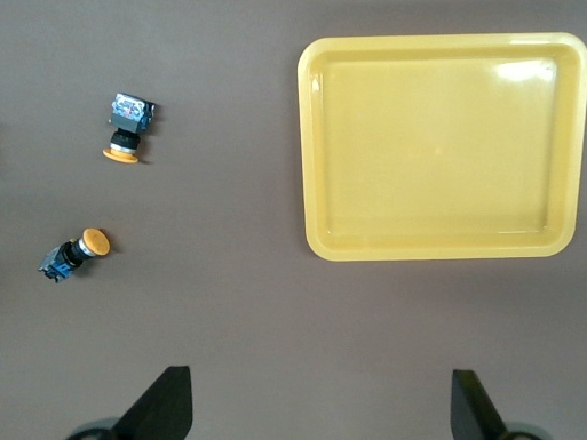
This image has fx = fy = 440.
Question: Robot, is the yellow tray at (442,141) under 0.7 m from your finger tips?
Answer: Yes.

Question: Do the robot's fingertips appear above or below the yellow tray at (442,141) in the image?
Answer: Below.

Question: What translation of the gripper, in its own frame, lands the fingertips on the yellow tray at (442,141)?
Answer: Right: 0.121 m; up: 0.109 m; forward: 0.396 m.

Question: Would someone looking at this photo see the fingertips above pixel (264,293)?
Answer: No.

